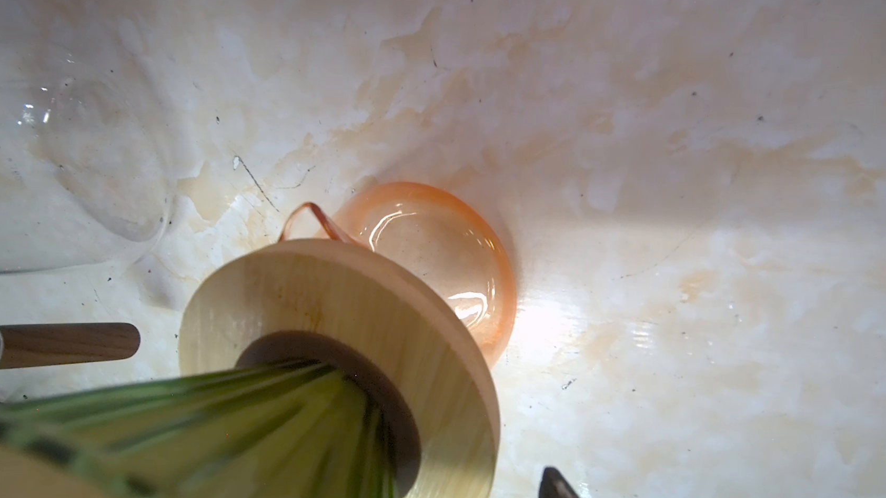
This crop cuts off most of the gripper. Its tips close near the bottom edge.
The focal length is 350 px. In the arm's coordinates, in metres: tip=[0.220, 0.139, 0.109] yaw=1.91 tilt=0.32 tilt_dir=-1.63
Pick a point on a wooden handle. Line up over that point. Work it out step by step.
Wooden handle: pixel (37, 344)
Spot straight below the gripper: (442, 489)
Offset right in the picture ≈ -0.228 m
Offset up in the picture ≈ -0.009 m, ignoring height (the point only appears above the landing spot because of the viewpoint)
Picture right, in the arm's axes = (cos(yaw), sin(yaw)) = (cos(1.91), sin(1.91)) = (-0.333, 0.943)
Picture up, in the arm's axes = (-sin(yaw), cos(yaw)) = (-0.943, -0.333)
Move = offset right × picture right + offset up × picture up = -0.228 × (-0.333, 0.943) + (-0.009) × (-0.943, -0.333) = (0.084, -0.212) m
Target = tip + move = (0.220, 0.139) + (0.084, -0.212) = (0.304, -0.073) m
Distance to move = √(0.084² + (-0.212)²) = 0.228 m
Lined up already (within 0.02 m)? 0.228 ≥ 0.02, so no
